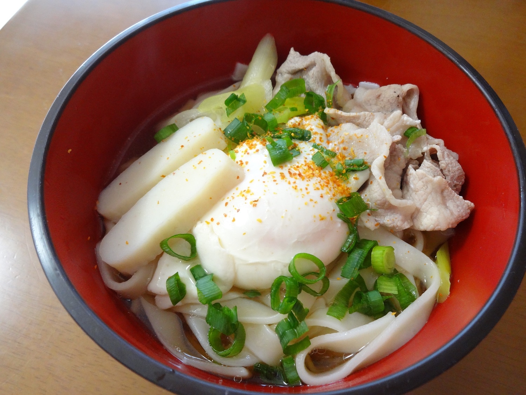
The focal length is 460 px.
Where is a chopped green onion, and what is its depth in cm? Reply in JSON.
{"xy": [443, 272], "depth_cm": 14.9}
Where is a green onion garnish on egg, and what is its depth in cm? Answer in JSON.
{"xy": [206, 285], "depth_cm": 13.6}
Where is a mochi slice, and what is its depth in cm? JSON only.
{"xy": [169, 210], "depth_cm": 14.2}
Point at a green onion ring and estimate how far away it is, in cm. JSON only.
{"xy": [232, 347], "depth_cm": 13.5}
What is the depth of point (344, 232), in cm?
14.6
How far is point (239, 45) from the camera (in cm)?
18.8
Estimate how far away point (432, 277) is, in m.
0.146
